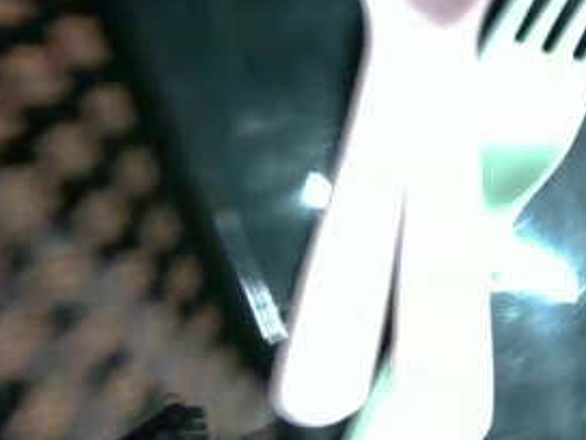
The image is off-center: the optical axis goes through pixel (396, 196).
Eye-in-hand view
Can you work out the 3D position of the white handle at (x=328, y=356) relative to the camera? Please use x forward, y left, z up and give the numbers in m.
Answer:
(0.168, 0.017, -0.039)
